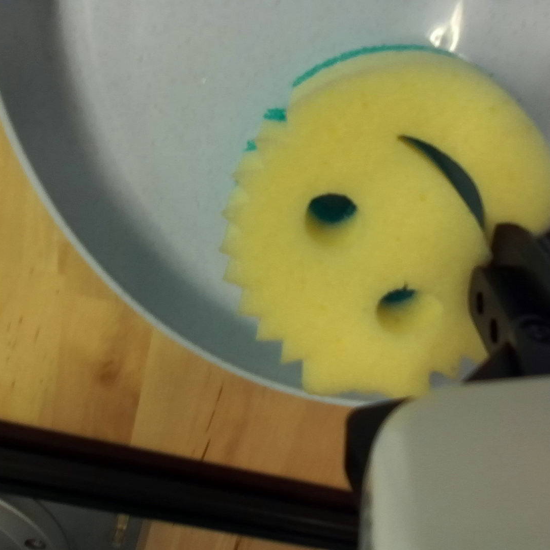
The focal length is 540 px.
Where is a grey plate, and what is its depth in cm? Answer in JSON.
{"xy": [137, 84], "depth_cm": 16.6}
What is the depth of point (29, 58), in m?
0.151
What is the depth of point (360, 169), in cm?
14.0
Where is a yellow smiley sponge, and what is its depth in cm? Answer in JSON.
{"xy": [354, 247], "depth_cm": 14.9}
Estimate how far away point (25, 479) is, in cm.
24.0
